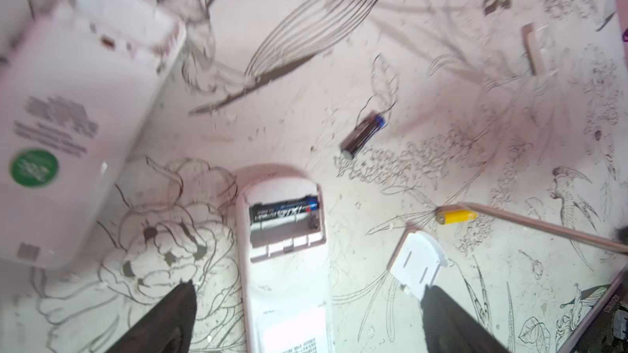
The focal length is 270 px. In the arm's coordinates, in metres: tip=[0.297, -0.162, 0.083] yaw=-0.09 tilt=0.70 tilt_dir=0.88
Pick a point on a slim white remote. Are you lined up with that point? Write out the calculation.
Slim white remote: pixel (288, 287)
Going straight down, the gripper lands at: (256, 256)
Offset right in the image ≈ 0.020 m
Offset up in the image ≈ -0.020 m
Image right, in the arm's axes = (cos(yaw), sin(yaw)) = (cos(-0.09), sin(-0.09)) = (0.996, -0.090)
Image up, in the arm's axes = (-sin(yaw), cos(yaw)) = (0.090, 0.996)
Move = offset right × image right + offset up × image up = 0.020 × (0.996, -0.090) + (-0.020) × (0.090, 0.996) = (0.018, -0.022) m
Target = tip + move = (0.297, -0.162) + (0.018, -0.022) = (0.315, -0.184) m
Length of the move = √(0.018² + (-0.022)²) = 0.028 m
Lined up (within 0.02 m)? 0.028 ≥ 0.02, so no
